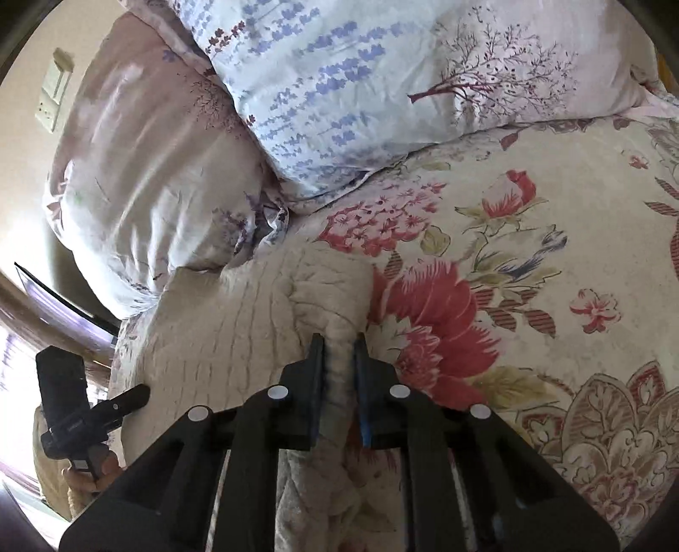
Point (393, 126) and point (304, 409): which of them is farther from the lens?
point (393, 126)
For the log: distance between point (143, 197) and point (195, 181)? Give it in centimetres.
7
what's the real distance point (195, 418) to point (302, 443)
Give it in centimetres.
3
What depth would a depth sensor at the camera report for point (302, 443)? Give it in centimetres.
6
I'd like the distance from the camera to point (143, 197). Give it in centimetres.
21
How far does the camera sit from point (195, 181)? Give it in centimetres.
21
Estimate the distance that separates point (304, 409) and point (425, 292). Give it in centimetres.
9
